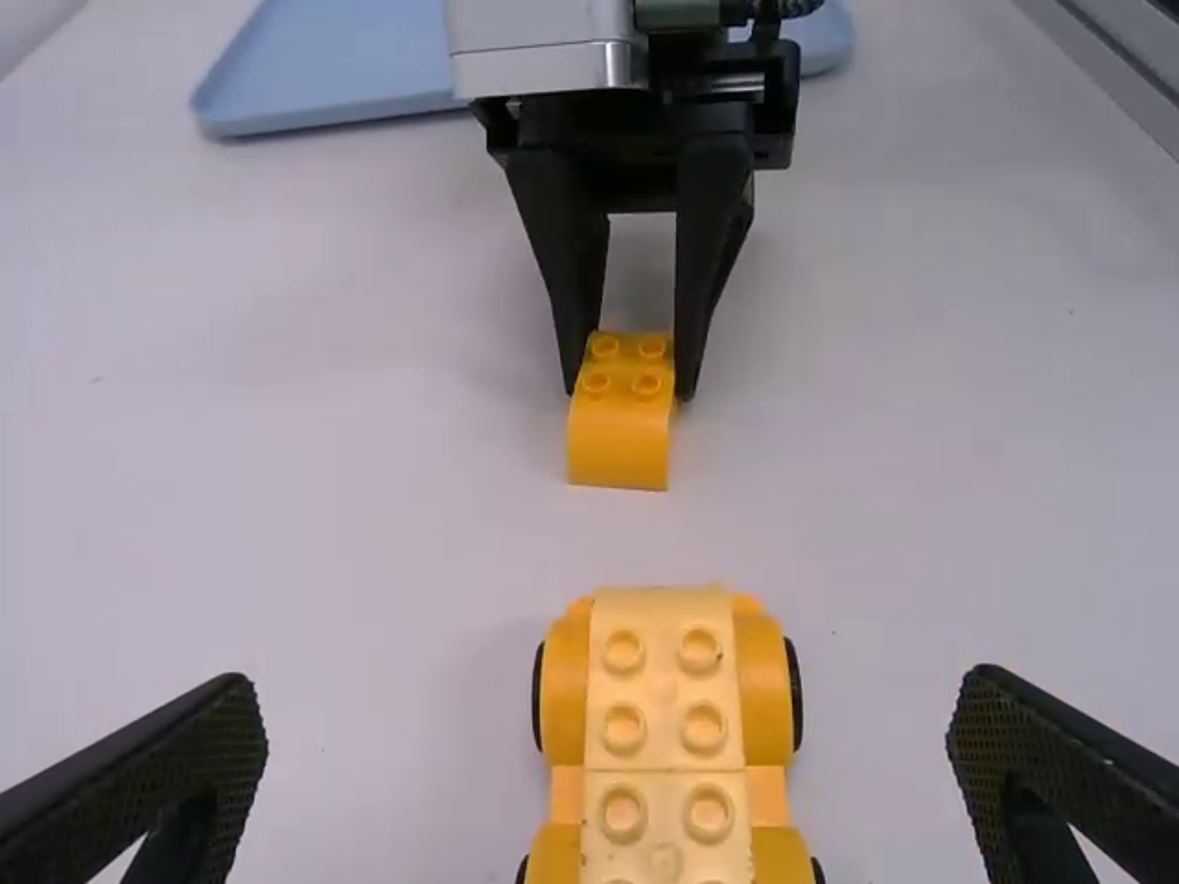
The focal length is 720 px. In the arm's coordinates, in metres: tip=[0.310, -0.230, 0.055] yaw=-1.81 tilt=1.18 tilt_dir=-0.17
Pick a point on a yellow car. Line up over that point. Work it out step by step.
Yellow car: pixel (664, 709)
Spot straight below the gripper: (651, 814)
Error right in the picture ≈ 0.004 m
Error up in the picture ≈ 0.019 m
Picture right, in the arm's axes = (cos(yaw), sin(yaw)) = (cos(-1.81), sin(-1.81)) = (-0.237, -0.972)
Picture up, in the arm's axes = (-sin(yaw), cos(yaw)) = (0.972, -0.237)
Move = error right × picture right + error up × picture up = 0.004 × (-0.237, -0.972) + 0.019 × (0.972, -0.237) = (0.018, -0.008) m
Goal = tip + move = (0.310, -0.230) + (0.018, -0.008) = (0.328, -0.238) m
Length of the move = √(0.018² + (-0.008)²) = 0.01970 m
Lined up to begin with (within 0.02 m)? 0.01970 < 0.02, so yes
